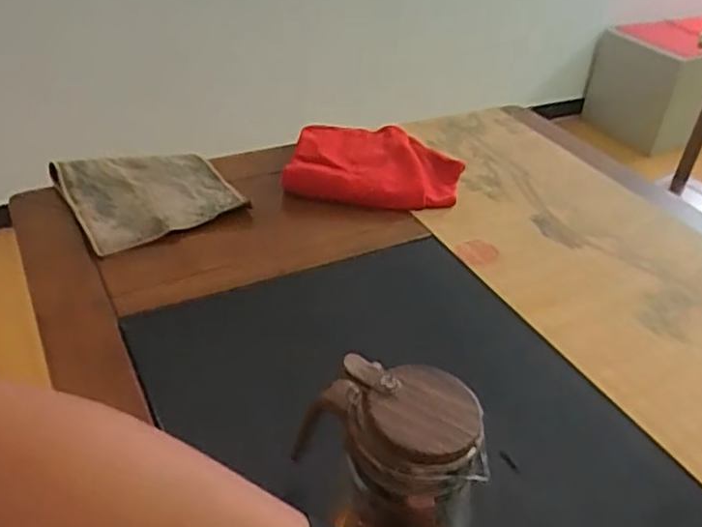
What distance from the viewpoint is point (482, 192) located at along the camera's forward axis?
2.825 ft

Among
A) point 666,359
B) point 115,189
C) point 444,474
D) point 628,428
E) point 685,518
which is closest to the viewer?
point 444,474

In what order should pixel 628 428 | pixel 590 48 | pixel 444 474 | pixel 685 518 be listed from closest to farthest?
pixel 444 474
pixel 685 518
pixel 628 428
pixel 590 48

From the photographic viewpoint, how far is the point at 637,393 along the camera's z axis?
1.988ft

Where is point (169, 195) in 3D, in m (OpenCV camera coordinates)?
(-0.220, -0.082, 0.807)

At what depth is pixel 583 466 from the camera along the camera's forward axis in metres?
0.54

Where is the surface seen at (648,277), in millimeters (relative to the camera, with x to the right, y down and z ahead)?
(329, 15, 733)

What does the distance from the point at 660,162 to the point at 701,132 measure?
1.21 m

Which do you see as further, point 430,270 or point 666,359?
point 430,270

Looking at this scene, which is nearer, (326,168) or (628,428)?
(628,428)

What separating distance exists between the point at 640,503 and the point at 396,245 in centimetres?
37.0

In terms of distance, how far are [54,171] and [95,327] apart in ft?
0.91

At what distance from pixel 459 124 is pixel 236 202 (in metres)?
0.43

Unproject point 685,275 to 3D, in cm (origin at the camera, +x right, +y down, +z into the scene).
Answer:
(37.2, 1.3, 73.8)

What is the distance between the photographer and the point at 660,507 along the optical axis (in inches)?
20.08

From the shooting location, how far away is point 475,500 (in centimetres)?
52.5

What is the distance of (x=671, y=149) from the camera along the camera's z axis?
2.52 m

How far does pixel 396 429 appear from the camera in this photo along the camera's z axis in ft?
1.23

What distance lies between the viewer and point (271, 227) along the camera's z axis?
0.76 m

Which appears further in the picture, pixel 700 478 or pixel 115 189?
pixel 115 189

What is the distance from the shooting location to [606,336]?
65.8 cm

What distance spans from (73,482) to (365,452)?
0.549 ft

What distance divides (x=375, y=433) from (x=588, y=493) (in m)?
0.24
